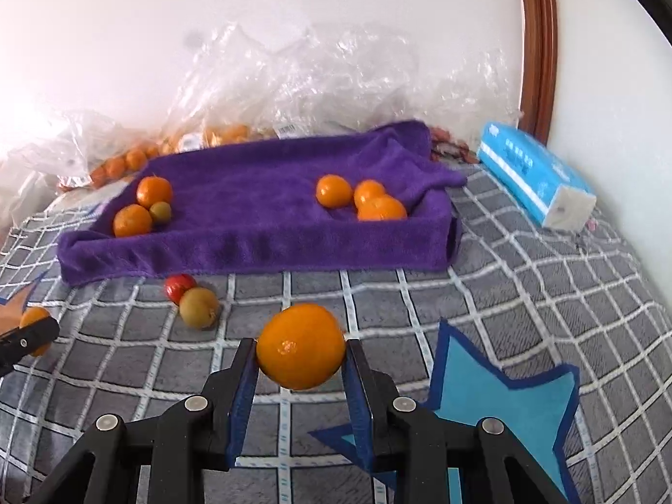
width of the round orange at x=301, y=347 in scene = 3 cm
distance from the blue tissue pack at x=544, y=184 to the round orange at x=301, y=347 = 29 cm
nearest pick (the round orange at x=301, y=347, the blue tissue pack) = the round orange
